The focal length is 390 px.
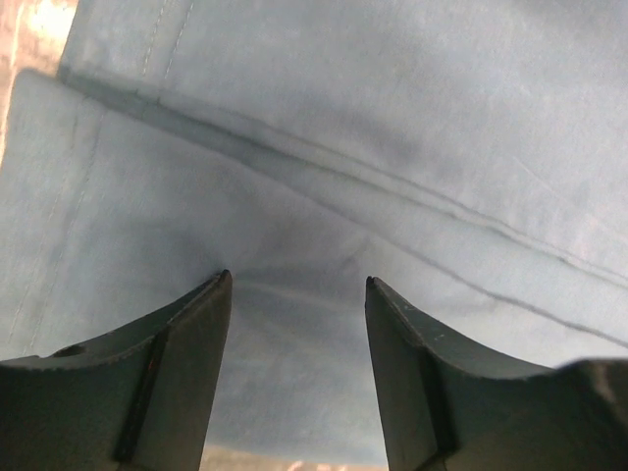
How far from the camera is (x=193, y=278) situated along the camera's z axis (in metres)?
0.150

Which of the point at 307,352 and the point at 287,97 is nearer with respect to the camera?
the point at 287,97

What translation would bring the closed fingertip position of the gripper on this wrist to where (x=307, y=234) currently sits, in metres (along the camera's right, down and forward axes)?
(0.004, -0.019, 0.010)

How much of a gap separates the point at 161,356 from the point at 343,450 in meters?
0.160

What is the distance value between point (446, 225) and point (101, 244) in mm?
146

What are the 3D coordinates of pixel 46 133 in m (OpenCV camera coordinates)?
(-0.085, -0.033, 0.121)

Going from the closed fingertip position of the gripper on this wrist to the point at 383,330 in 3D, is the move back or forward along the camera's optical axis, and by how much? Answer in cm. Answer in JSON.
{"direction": "back", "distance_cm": 3.7}

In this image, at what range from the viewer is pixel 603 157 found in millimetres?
199

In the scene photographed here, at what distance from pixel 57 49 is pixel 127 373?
10.4 centimetres

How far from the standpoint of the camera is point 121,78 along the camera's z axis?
4.83 inches

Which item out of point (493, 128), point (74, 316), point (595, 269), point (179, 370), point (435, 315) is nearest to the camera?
point (179, 370)

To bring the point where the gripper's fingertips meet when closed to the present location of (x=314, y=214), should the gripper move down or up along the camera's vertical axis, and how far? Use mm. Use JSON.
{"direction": "up", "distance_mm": 27}

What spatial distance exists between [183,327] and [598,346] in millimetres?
272

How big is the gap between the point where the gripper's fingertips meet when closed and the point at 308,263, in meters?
0.017

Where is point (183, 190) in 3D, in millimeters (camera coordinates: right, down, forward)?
(-47, -17, 139)

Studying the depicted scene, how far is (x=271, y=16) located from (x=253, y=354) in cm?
13.4

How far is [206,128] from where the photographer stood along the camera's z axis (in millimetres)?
135

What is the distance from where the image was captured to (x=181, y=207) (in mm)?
141

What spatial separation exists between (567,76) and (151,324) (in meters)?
0.202

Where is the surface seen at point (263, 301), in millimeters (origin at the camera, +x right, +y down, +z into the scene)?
(-21, 27, 163)

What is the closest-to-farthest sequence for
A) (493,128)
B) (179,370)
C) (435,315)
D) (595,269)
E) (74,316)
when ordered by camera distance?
(179,370), (74,316), (493,128), (435,315), (595,269)

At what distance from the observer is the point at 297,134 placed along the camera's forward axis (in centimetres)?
14.6

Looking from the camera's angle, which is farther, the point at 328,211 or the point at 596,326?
the point at 596,326

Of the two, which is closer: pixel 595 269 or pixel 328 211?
pixel 328 211

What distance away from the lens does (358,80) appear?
0.147 meters

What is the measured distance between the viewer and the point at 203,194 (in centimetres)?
14.2

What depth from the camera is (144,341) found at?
3.20 inches
